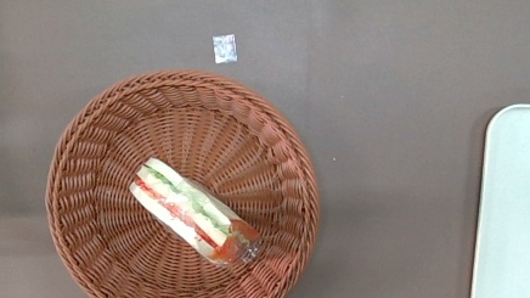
**If a sorter got both items wrong, which would it have put in the 'large' bin: the sandwich or the round reddish-brown basket at column 103, row 257?**
the sandwich

**For the shortest reach from an image edge to the round reddish-brown basket at column 103, row 257, should the arm enter from the right or left edge?**
left

